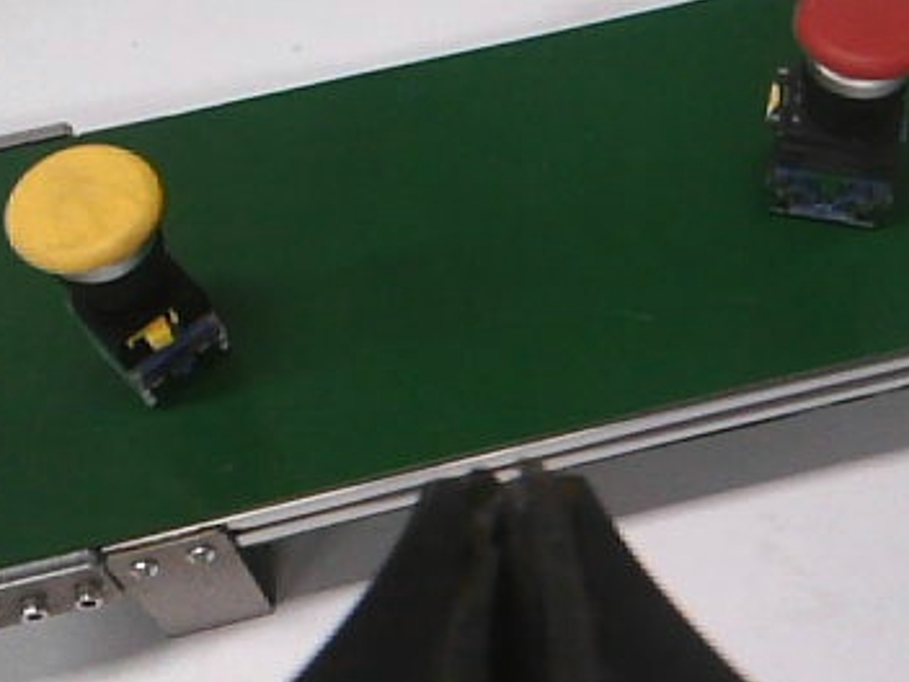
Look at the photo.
Q: Taking x as the pixel column, increasing rightward, which object would argmax over x return: the yellow button at <83, 210> or the red button at <871, 24>? Answer in JSON.
A: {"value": "the red button"}
Q: If you average the pixel positions of the yellow button at <83, 210> and the red button at <871, 24>, is the result to the left or right of the red button at <871, 24>? Answer in JSON.
A: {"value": "left"}
Q: Trimming the image from the bottom edge upward, which of the red button at <871, 24> or the yellow button at <83, 210> stays visible longer? Answer in JSON.
A: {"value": "the red button"}
